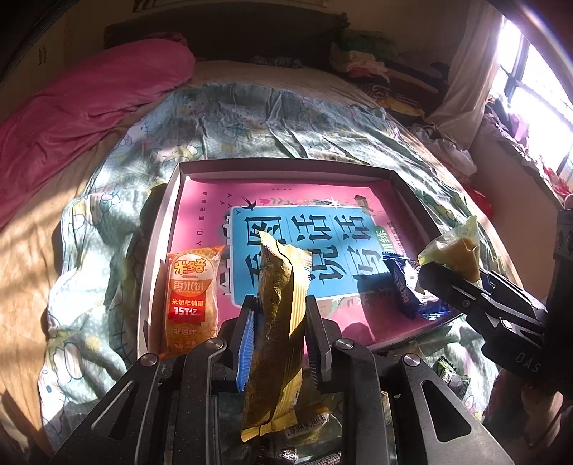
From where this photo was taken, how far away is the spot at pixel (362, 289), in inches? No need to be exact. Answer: 8 inches
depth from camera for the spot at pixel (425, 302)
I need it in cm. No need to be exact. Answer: 16 centimeters
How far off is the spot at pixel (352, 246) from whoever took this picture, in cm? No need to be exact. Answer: 22 centimeters
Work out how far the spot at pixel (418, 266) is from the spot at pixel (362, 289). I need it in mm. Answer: 61 millimeters
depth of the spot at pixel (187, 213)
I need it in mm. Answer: 217 millimeters
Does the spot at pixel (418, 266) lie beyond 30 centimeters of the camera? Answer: No
